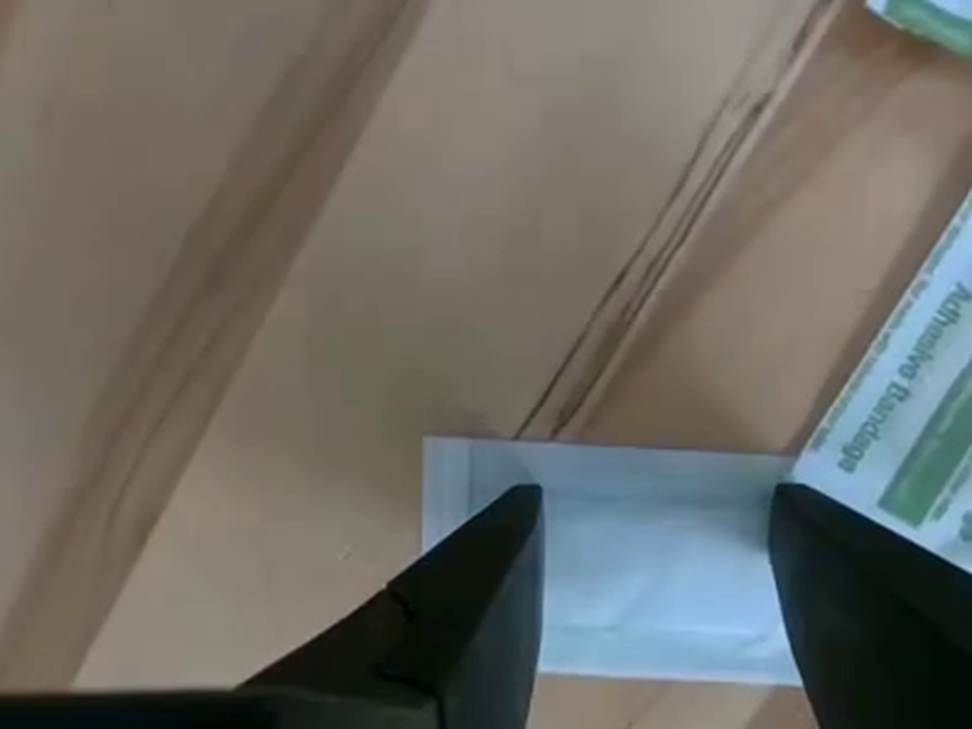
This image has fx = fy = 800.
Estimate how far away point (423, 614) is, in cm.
6.9
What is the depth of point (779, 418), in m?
0.119
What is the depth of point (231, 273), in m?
0.115
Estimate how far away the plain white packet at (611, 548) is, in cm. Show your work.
Real span ≈ 3.3 cm
Edges: (605, 676), (616, 450)
Span in the image = sqrt((616 - 605)^2 + (676 - 450)^2) = 226 px
Distance from the camera = focal length * real span / span in the image = 800 * 3.3 / 226 = 11.7 cm
